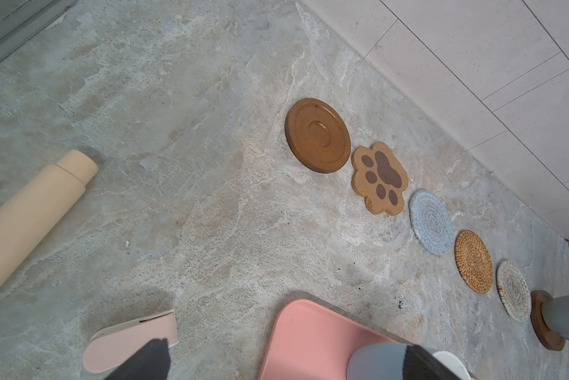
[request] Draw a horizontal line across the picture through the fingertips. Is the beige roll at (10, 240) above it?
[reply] yes
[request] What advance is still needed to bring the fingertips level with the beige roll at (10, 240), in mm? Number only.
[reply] 89
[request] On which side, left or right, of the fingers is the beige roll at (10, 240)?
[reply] left
